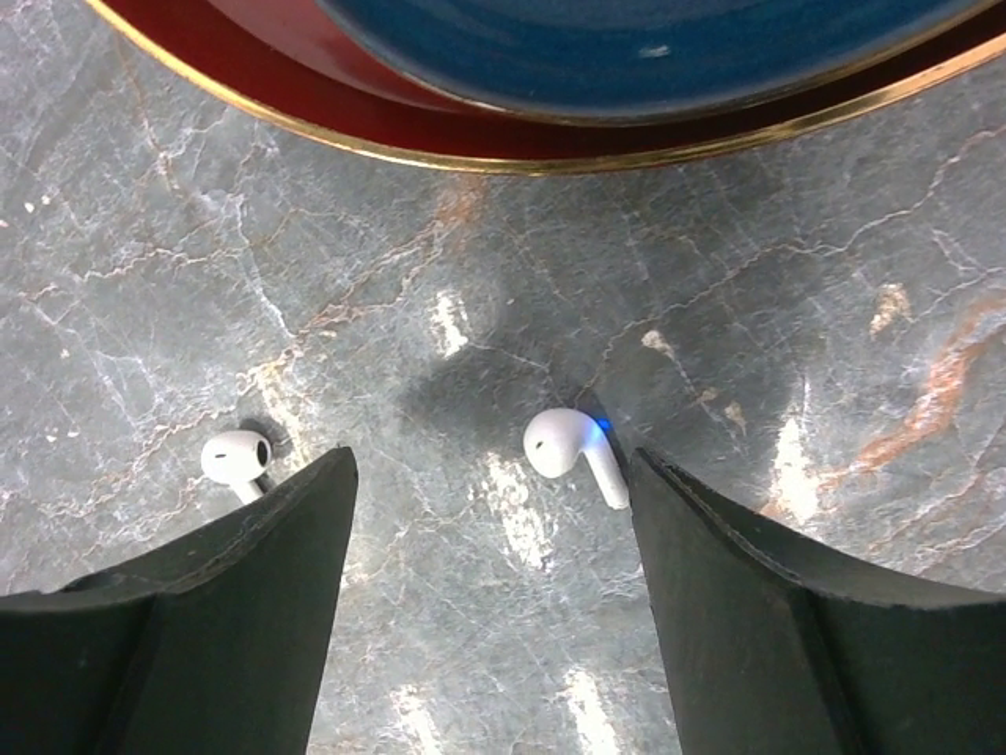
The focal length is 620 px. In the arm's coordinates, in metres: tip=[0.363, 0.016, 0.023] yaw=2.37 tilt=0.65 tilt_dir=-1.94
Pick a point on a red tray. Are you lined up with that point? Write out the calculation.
Red tray: at (473, 132)
Going straight down, the gripper lands at: (506, 445)
Gap right in the image ≈ 0.000 m
Gap up in the image ≈ 0.075 m
Image right, in the arm's axes = (cos(yaw), sin(yaw)) = (cos(2.37), sin(2.37)) = (-0.717, 0.697)
Image up, in the arm's axes = (-sin(yaw), cos(yaw)) = (-0.697, -0.717)
Move = gap right * image right + gap up * image up = 0.000 * (-0.717, 0.697) + 0.075 * (-0.697, -0.717) = (-0.052, -0.054) m
New position = tip + move = (0.363, 0.016) + (-0.052, -0.054) = (0.311, -0.038) m
Length of the move = sqrt((-0.052)^2 + (-0.054)^2) = 0.075 m
Lined up (within 0.02 m)? 0.075 >= 0.02, so no
